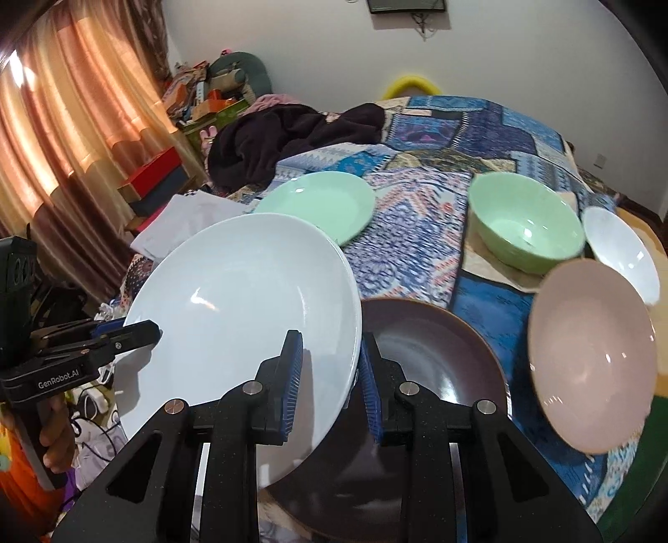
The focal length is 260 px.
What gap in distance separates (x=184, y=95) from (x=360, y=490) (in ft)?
6.081

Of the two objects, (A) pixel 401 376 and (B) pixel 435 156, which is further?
(B) pixel 435 156

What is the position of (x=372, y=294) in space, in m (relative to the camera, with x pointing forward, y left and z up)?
(0.219, -0.039, -0.014)

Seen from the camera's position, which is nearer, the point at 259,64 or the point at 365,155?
the point at 365,155

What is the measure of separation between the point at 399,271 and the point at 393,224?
0.070 m

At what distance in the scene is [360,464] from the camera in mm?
137

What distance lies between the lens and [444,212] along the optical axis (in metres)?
0.265

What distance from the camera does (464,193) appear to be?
10.53 inches

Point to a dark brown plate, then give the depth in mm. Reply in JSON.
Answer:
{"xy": [430, 376], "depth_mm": 160}

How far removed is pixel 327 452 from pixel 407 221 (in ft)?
0.777

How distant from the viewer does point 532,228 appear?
217mm

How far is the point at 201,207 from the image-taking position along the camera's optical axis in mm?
659

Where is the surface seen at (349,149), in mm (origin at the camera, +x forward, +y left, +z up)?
(526, -50, 285)

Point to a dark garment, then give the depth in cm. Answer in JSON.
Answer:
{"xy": [292, 133], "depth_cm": 67.5}

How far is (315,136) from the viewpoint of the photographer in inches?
25.23

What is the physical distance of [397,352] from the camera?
0.583ft

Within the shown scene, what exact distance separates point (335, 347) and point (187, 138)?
169.1 centimetres

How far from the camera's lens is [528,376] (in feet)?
0.446

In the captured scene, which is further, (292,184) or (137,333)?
(292,184)

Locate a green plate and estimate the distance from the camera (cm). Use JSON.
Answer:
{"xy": [321, 205], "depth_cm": 35.0}
